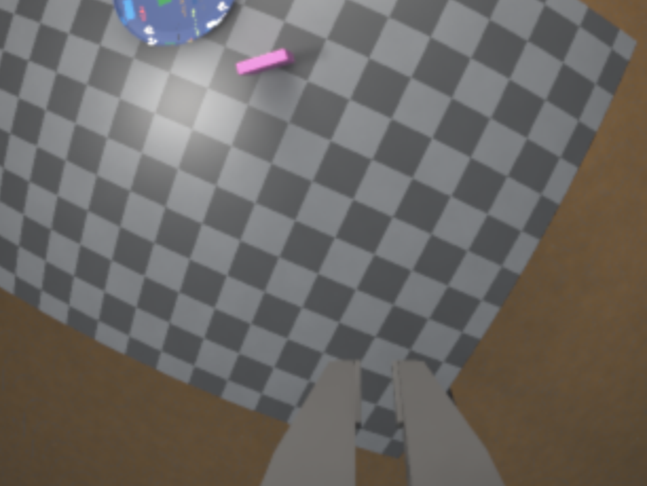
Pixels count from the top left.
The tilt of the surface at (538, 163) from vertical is 90 deg.
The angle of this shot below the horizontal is 70 deg.
